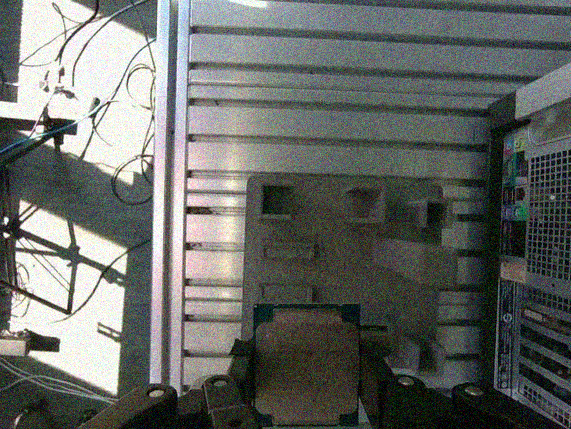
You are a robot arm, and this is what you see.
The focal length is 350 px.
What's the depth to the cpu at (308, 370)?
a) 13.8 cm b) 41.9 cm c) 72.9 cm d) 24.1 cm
a
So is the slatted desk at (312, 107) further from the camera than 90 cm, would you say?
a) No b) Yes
a
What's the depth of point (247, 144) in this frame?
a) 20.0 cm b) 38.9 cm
b
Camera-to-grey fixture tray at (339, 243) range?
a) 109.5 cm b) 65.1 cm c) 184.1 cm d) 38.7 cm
d
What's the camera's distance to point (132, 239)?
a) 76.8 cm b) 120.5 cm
b
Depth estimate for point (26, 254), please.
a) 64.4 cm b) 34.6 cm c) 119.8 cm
c
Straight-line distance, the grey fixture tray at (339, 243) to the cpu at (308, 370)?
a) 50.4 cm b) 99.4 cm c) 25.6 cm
c
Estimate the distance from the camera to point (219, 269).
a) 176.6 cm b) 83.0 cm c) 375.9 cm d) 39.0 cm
d
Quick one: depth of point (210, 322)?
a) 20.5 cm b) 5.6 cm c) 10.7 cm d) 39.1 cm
d
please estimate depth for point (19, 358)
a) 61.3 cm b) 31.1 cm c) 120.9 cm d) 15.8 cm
c
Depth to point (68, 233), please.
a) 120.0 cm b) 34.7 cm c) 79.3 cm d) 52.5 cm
a
